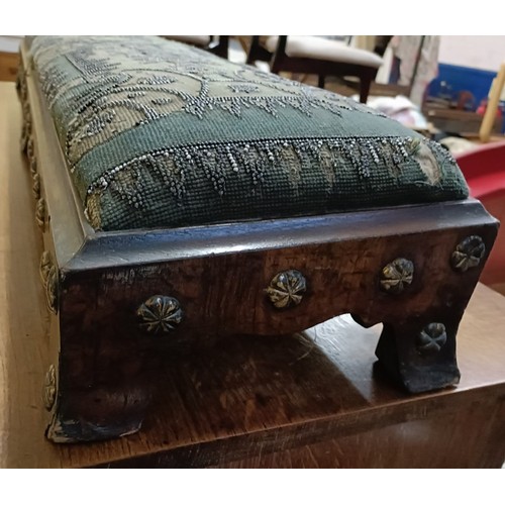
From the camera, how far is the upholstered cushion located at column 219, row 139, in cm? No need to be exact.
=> Roughly 55 centimeters.
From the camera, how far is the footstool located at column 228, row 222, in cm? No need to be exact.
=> Roughly 54 centimeters.
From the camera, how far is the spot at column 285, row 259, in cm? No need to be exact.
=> Roughly 55 centimeters.
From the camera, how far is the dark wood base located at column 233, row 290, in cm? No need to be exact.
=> Roughly 54 centimeters.
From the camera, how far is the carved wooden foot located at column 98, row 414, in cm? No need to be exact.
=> Roughly 54 centimeters.
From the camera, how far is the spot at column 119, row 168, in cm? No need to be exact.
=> Roughly 52 centimeters.
